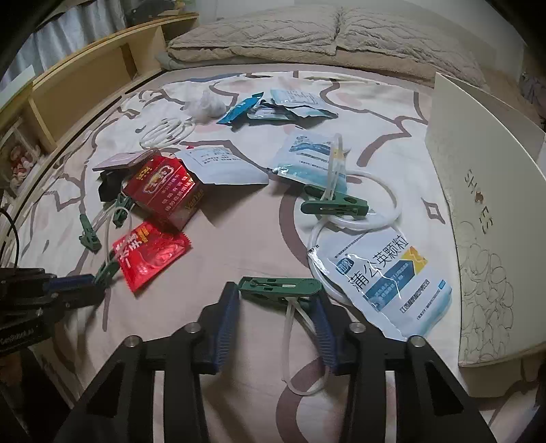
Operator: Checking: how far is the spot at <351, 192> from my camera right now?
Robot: It's about 176 millimetres away.
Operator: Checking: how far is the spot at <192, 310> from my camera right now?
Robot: It's about 127 millimetres away.
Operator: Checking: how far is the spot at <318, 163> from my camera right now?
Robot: It's about 170 millimetres away.
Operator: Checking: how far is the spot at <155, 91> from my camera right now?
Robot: It's about 369 millimetres away.
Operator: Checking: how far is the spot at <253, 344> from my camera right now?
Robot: It's about 113 millimetres away.
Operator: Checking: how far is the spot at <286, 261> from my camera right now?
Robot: It's about 144 millimetres away.
